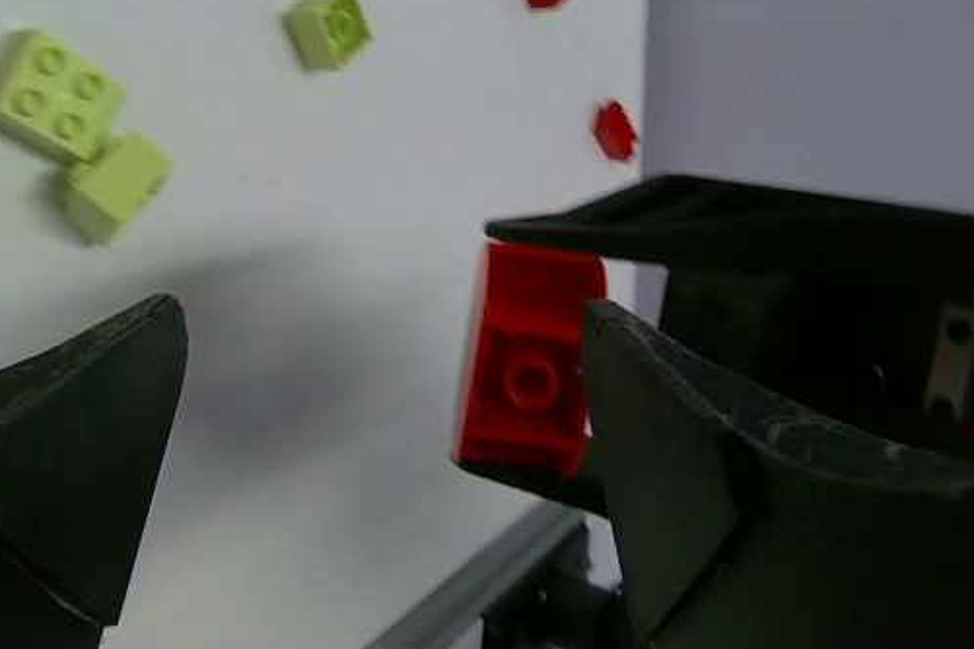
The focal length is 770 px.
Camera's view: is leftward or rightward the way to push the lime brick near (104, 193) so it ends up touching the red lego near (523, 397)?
rightward
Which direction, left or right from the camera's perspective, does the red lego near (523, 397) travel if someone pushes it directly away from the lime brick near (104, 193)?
right
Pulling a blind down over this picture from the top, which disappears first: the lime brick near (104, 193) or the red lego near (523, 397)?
the lime brick
